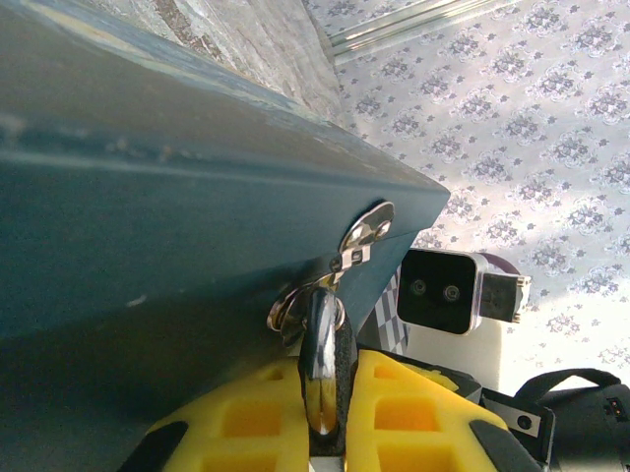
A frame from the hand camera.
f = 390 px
Q1. Tell me which of point x=308, y=188 and the silver latch at x=367, y=231 is more distant from the lens.
(A) point x=308, y=188
(B) the silver latch at x=367, y=231
A1. (B)

Q2. Tell me which of point x=602, y=180 and the padlock at x=323, y=334 is more distant from the lens.
(A) point x=602, y=180
(B) the padlock at x=323, y=334
A2. (A)

Q3. Tell me which of point x=196, y=396 and point x=479, y=377 is more distant from the lens.
(A) point x=196, y=396
(B) point x=479, y=377
A3. (B)

